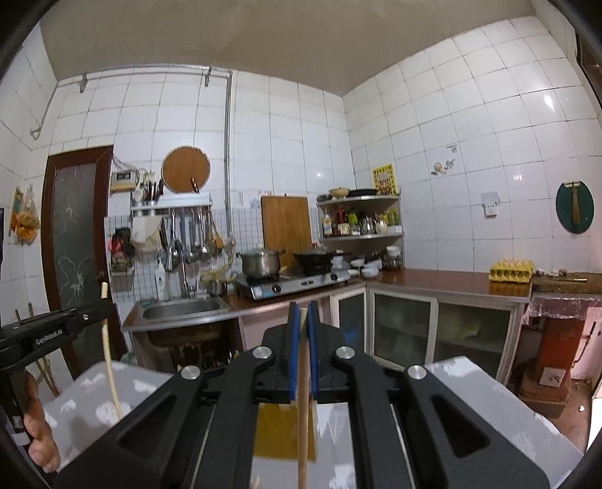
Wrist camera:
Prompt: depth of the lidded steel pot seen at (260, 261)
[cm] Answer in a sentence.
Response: From the viewpoint of this photo, the lidded steel pot seen at (260, 261) is 138.1 centimeters away.

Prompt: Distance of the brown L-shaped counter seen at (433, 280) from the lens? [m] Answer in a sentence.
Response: From the lens, the brown L-shaped counter seen at (433, 280) is about 1.333 meters away.

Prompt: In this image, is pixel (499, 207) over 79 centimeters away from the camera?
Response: yes

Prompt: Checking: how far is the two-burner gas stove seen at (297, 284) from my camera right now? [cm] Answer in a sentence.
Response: From where the picture was taken, the two-burner gas stove seen at (297, 284) is about 137.0 centimeters away.

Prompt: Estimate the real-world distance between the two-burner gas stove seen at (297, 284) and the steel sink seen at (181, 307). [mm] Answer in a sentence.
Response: From the two-burner gas stove seen at (297, 284) to the steel sink seen at (181, 307) it is 711 millimeters.

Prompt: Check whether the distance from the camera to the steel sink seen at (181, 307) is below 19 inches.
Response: no

